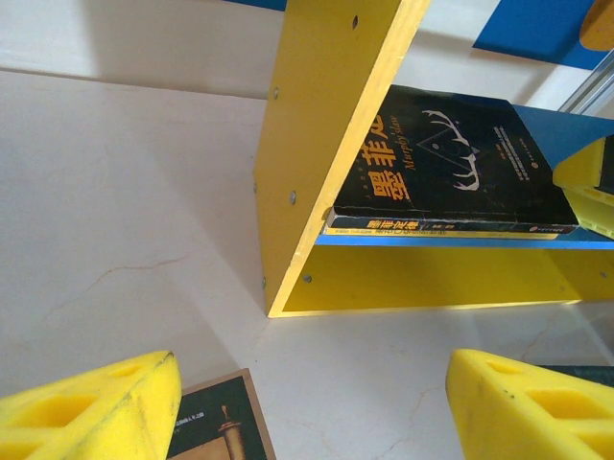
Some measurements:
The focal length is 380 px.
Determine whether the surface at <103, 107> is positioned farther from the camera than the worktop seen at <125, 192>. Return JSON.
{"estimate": true}

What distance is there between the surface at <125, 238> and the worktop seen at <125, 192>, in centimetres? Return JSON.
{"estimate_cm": 6.1}

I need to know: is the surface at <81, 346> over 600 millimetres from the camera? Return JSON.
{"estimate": false}

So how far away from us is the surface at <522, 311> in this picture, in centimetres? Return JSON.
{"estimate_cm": 45.1}

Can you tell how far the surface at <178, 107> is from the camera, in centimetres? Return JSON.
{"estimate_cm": 51.1}

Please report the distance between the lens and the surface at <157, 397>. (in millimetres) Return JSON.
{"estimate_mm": 82}

